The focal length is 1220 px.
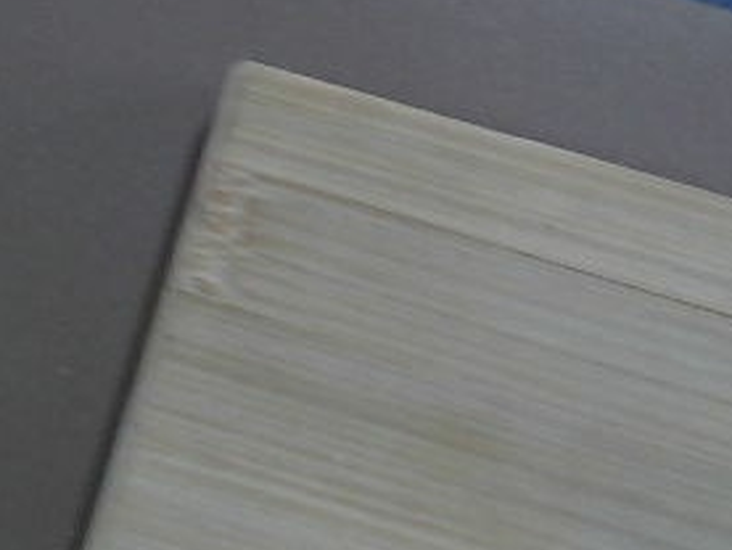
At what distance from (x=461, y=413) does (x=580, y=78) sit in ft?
0.227

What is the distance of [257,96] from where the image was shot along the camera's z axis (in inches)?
8.24

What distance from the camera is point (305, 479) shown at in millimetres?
201

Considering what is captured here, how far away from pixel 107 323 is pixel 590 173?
0.088m

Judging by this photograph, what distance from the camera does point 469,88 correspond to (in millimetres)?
228

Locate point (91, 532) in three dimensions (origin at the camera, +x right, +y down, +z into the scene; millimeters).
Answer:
(-45, 42, 199)

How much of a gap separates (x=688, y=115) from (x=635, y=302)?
0.141 ft

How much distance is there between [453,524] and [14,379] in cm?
8.0

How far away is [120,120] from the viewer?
0.220 metres

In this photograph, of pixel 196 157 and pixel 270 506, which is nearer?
pixel 270 506

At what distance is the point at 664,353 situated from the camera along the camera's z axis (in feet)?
0.689

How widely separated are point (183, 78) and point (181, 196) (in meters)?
0.022

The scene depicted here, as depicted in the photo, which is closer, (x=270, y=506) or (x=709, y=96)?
(x=270, y=506)

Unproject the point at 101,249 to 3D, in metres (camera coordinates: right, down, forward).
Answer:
(-0.048, -0.004, 0.217)

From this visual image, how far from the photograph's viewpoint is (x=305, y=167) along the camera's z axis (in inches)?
8.19

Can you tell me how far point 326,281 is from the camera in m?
0.206

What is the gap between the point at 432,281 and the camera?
0.207 m

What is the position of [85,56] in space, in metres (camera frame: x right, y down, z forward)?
(-0.052, -0.040, 0.221)

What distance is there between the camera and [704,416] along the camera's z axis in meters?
0.209

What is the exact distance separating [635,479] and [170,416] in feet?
0.252
